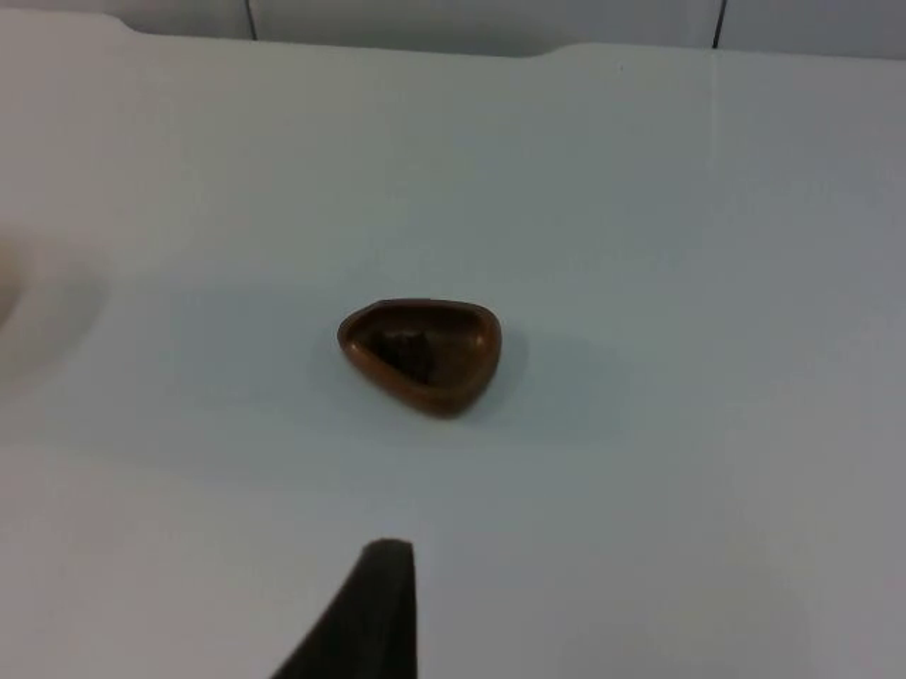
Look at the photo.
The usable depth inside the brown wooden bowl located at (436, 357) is 16mm.
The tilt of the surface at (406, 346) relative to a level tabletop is 9°.
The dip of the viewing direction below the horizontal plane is 48°.
